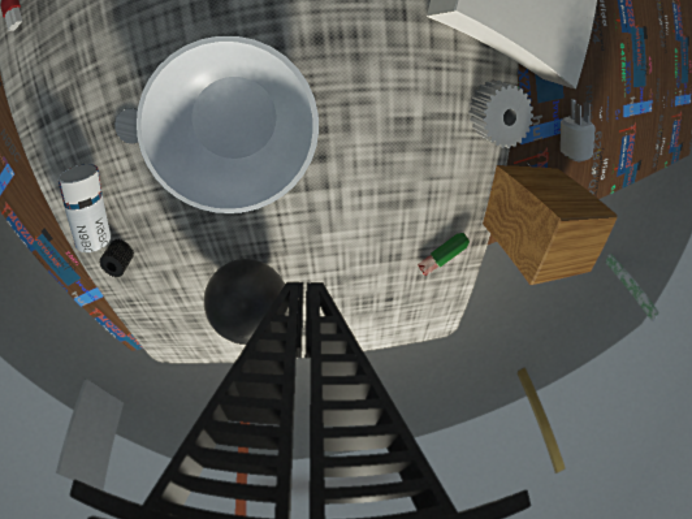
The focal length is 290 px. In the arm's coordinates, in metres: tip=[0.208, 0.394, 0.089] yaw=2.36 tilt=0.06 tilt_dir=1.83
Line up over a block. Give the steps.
Block: at (546, 221)
Where the gripper would land: (300, 188)
Error right in the picture ≈ 0.152 m
Error up in the picture ≈ 0.021 m (measured in the arm's xy plane; from this camera angle, the point appears below the landing spot)
Picture right, in the arm's axes = (cos(yaw), sin(yaw)) = (cos(2.36), sin(2.36)) = (-0.710, 0.704)
Picture up, in the arm's axes = (-sin(yaw), cos(yaw)) = (-0.704, -0.710)
Move = error right * picture right + error up * picture up = 0.152 * (-0.710, 0.704) + 0.021 * (-0.704, -0.710) = (-0.123, 0.092) m
Target = tip + move = (0.208, 0.394) + (-0.123, 0.092) = (0.085, 0.486) m
Distance to move = sqrt((-0.123)^2 + 0.092^2) = 0.154 m
Lined up before the move (within 0.02 m)? 0.154 >= 0.02, so no
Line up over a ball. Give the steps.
Ball: at (241, 298)
Where the gripper would land: (300, 188)
Error right in the picture ≈ -0.040 m
Error up in the picture ≈ -0.054 m
Picture right, in the arm's axes = (cos(yaw), sin(yaw)) = (cos(2.36), sin(2.36)) = (-0.710, 0.704)
Picture up, in the arm's axes = (-sin(yaw), cos(yaw)) = (-0.704, -0.710)
Move = error right * picture right + error up * picture up = -0.040 * (-0.710, 0.704) + (-0.054) * (-0.704, -0.710) = (0.066, 0.010) m
Target = tip + move = (0.208, 0.394) + (0.066, 0.010) = (0.274, 0.404) m
Distance to move = sqrt(0.066^2 + 0.010^2) = 0.067 m
Lined up before the move (within 0.02 m)? 0.067 >= 0.02, so no
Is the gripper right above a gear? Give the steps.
Gear: at (493, 108)
Where the gripper would land: (300, 188)
Error right in the picture ≈ 0.120 m
Error up in the picture ≈ 0.074 m
Picture right, in the arm's axes = (cos(yaw), sin(yaw)) = (cos(2.36), sin(2.36)) = (-0.710, 0.704)
Picture up, in the arm's axes = (-sin(yaw), cos(yaw)) = (-0.704, -0.710)
Move = error right * picture right + error up * picture up = 0.120 * (-0.710, 0.704) + 0.074 * (-0.704, -0.710) = (-0.137, 0.032) m
Target = tip + move = (0.208, 0.394) + (-0.137, 0.032) = (0.071, 0.426) m
Distance to move = sqrt((-0.137)^2 + 0.032^2) = 0.141 m
Lined up (within 0.02 m)? 0.141 >= 0.02, so no
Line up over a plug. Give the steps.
Plug: at (444, 252)
Where the gripper would land: (300, 188)
Error right in the picture ≈ 0.121 m
Error up in the picture ≈ -0.049 m
Picture right, in the arm's axes = (cos(yaw), sin(yaw)) = (cos(2.36), sin(2.36)) = (-0.710, 0.704)
Picture up, in the arm's axes = (-sin(yaw), cos(yaw)) = (-0.704, -0.710)
Move = error right * picture right + error up * picture up = 0.121 * (-0.710, 0.704) + (-0.049) * (-0.704, -0.710) = (-0.051, 0.120) m
Target = tip + move = (0.208, 0.394) + (-0.051, 0.120) = (0.157, 0.514) m
Distance to move = sqrt((-0.051)^2 + 0.120^2) = 0.130 m
Lined up before the move (within 0.02 m)? 0.130 >= 0.02, so no
